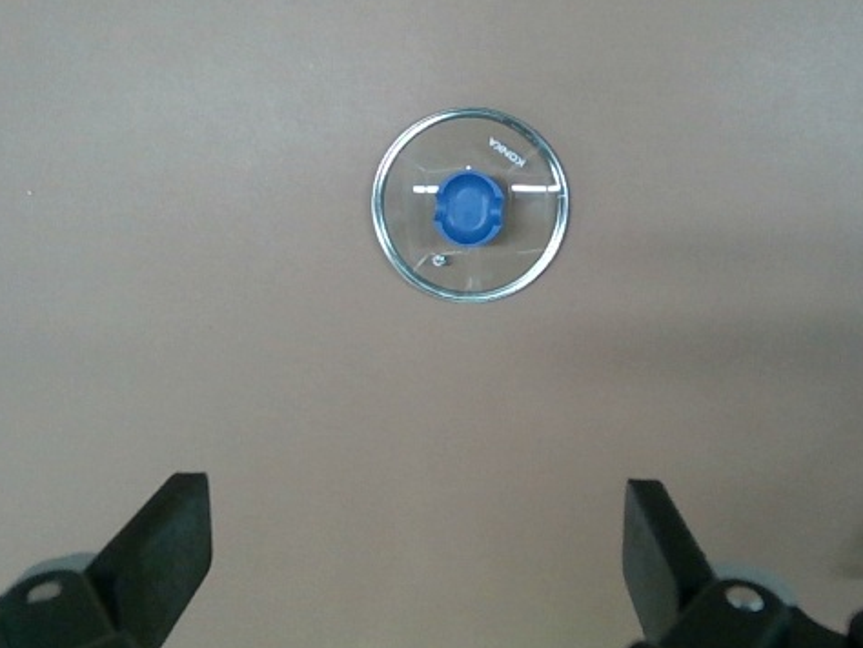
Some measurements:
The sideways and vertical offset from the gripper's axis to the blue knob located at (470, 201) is 2 centimetres to the right and 7 centimetres up.
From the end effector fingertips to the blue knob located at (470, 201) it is 42 centimetres.
